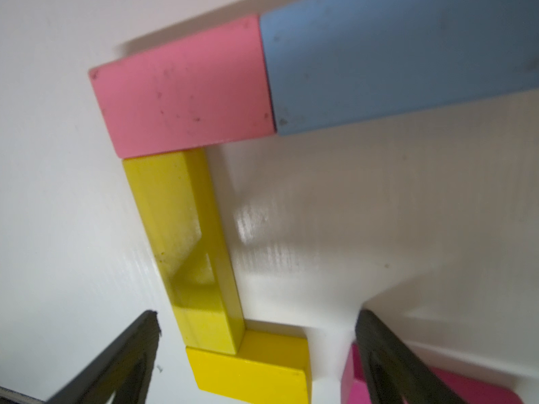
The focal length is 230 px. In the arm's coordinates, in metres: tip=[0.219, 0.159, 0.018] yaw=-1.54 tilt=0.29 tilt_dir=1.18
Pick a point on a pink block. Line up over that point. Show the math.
Pink block: at (183, 102)
Where the gripper would land: (262, 304)
Error right in the image ~ -0.021 m
Error up in the image ~ 0.082 m
Image right, in the arm's axes = (cos(yaw), sin(yaw)) = (cos(-1.54), sin(-1.54)) = (0.031, -1.000)
Image up, in the arm's axes = (-sin(yaw), cos(yaw)) = (1.000, 0.031)
Move = error right * image right + error up * image up = -0.021 * (0.031, -1.000) + 0.082 * (1.000, 0.031) = (0.081, 0.024) m
Target = tip + move = (0.219, 0.159) + (0.081, 0.024) = (0.300, 0.183) m
Distance to move = sqrt(0.081**2 + 0.024**2) = 0.084 m
Already lined up (within 0.02 m)? 0.084 >= 0.02, so no
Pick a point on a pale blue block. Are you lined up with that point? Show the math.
Pale blue block: at (411, 57)
Where the gripper would land: (262, 304)
Error right in the image ~ 0.038 m
Error up in the image ~ 0.091 m
Image right, in the arm's axes = (cos(yaw), sin(yaw)) = (cos(-1.54), sin(-1.54)) = (0.031, -1.000)
Image up, in the arm's axes = (-sin(yaw), cos(yaw)) = (1.000, 0.031)
Move = error right * image right + error up * image up = 0.038 * (0.031, -1.000) + 0.091 * (1.000, 0.031) = (0.092, -0.035) m
Target = tip + move = (0.219, 0.159) + (0.092, -0.035) = (0.311, 0.124) m
Distance to move = sqrt(0.092**2 + (-0.035)**2) = 0.098 m
Lined up (within 0.02 m)? 0.098 >= 0.02, so no
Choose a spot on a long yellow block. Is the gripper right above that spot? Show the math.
Long yellow block: at (183, 244)
Where the gripper would land: (262, 304)
Error right in the image ~ -0.030 m
Error up in the image ~ 0.032 m
Image right, in the arm's axes = (cos(yaw), sin(yaw)) = (cos(-1.54), sin(-1.54)) = (0.031, -1.000)
Image up, in the arm's axes = (-sin(yaw), cos(yaw)) = (1.000, 0.031)
Move = error right * image right + error up * image up = -0.030 * (0.031, -1.000) + 0.032 * (1.000, 0.031) = (0.031, 0.031) m
Target = tip + move = (0.219, 0.159) + (0.031, 0.031) = (0.250, 0.190) m
Distance to move = sqrt(0.031**2 + 0.031**2) = 0.044 m
Lined up (within 0.02 m)? 0.044 >= 0.02, so no
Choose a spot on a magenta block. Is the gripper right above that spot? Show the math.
Magenta block: at (359, 385)
Where the gripper would land: (262, 304)
Error right in the image ~ 0.043 m
Error up in the image ~ -0.015 m
Image right, in the arm's axes = (cos(yaw), sin(yaw)) = (cos(-1.54), sin(-1.54)) = (0.031, -1.000)
Image up, in the arm's axes = (-sin(yaw), cos(yaw)) = (1.000, 0.031)
Move = error right * image right + error up * image up = 0.043 * (0.031, -1.000) + (-0.015) * (1.000, 0.031) = (-0.014, -0.043) m
Target = tip + move = (0.219, 0.159) + (-0.014, -0.043) = (0.205, 0.116) m
Distance to move = sqrt((-0.014)**2 + (-0.043)**2) = 0.045 m
Lined up (within 0.02 m)? 0.045 >= 0.02, so no
